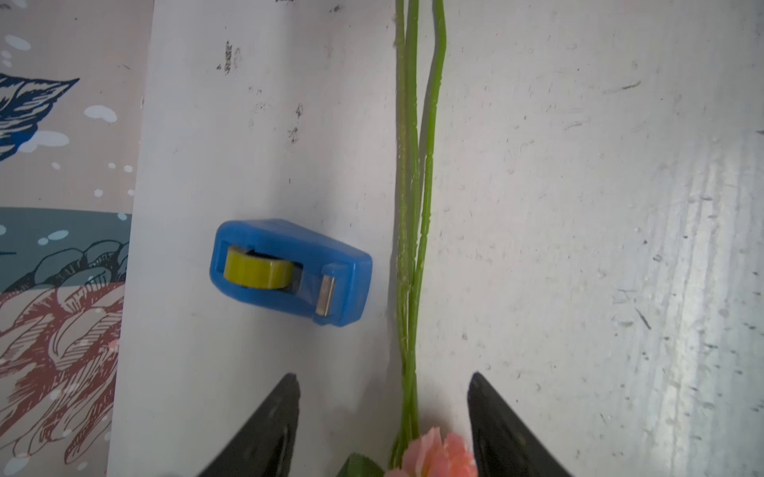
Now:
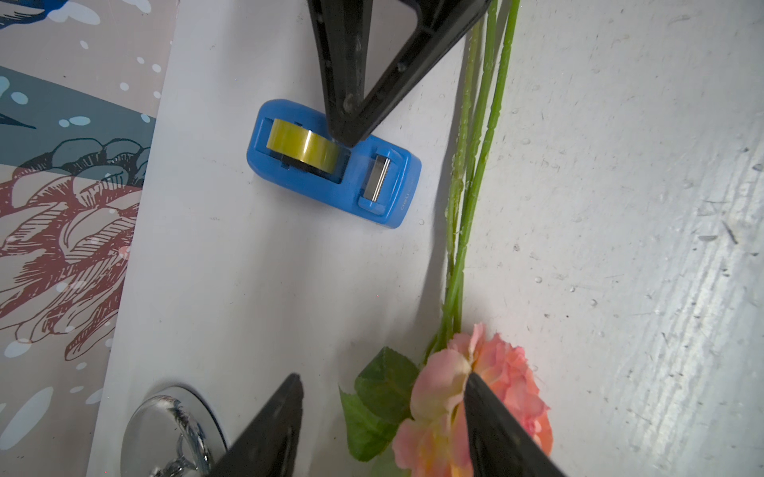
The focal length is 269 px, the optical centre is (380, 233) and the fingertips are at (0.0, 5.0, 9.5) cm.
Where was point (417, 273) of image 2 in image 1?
[380, 361]
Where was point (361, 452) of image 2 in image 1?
out of view
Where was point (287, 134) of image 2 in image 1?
[240, 266]
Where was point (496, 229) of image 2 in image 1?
[444, 320]
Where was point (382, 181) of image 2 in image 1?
[331, 297]
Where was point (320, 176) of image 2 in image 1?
[278, 290]
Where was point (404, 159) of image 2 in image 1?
[352, 266]
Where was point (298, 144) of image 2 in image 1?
[251, 274]
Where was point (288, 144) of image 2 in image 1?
[242, 275]
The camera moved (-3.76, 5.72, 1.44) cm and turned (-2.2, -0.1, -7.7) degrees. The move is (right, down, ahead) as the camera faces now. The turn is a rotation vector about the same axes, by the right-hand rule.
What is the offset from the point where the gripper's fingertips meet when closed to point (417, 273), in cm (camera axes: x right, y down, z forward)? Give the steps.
In image 1: (380, 361)
Lens distortion: small
Corrected for the turn = (380, 361) rotated by (2.2, 0.1, 7.7) degrees = (364, 347)
Disparity in y = 347 - 273 = 74 px
Pixels from centre = 347 - 233 = 114 px
Depth = (focal length · move down - pixels from centre · move ahead) / disparity = (269 · 5.72 - 114 · 1.44) / 74 = (1538.68 - 164.16) / 74 = 1374.52 / 74 = 18.6 cm
Right of the camera ≈ 2.6 cm
Down from the camera ≈ 2.6 cm
Offset = (right, down, depth) - fingertips = (2.6, 2.6, 18.6) - (0.0, 5.0, 9.5) = (2.6, -2.4, 9.1) cm
Is that point where the fingertips would close? no
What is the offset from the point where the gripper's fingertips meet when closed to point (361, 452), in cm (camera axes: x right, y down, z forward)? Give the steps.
In image 1: out of view, so can't triangulate
Depth ≈ 14.4 cm
Right of the camera ≈ -1.0 cm
Down from the camera ≈ 11.0 cm
Offset = (right, down, depth) - fingertips = (-1.0, 11.0, 14.4) - (0.0, 5.0, 9.5) = (-1.0, 6.0, 4.9) cm
Is that point where the fingertips would close? no
